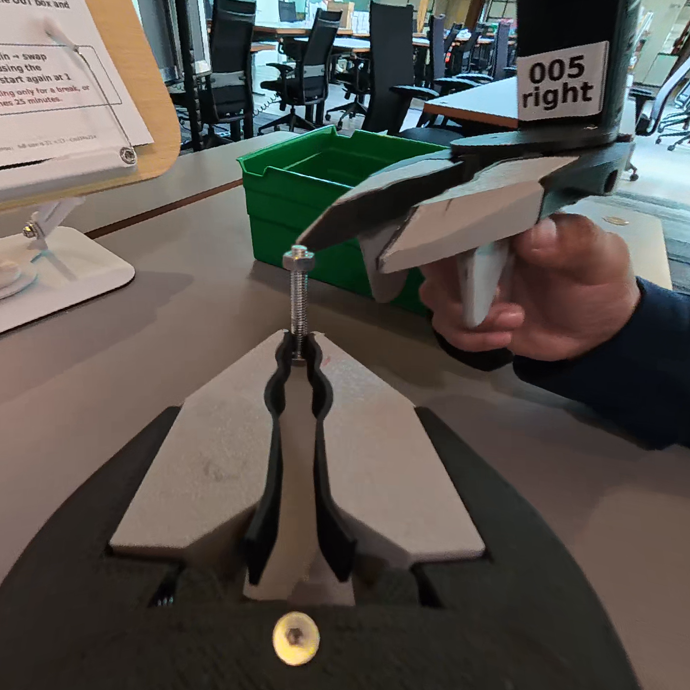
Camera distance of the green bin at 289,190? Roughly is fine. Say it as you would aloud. fourteen inches
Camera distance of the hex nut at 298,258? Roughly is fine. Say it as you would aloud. five inches
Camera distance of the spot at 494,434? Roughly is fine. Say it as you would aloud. eleven inches
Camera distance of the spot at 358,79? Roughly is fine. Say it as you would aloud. one hundred seventy-one inches
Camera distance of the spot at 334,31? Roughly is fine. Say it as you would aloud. one hundred thirty-eight inches
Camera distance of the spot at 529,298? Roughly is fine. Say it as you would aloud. nine inches
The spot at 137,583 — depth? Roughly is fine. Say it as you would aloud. two inches
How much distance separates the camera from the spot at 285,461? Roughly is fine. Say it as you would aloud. nine inches
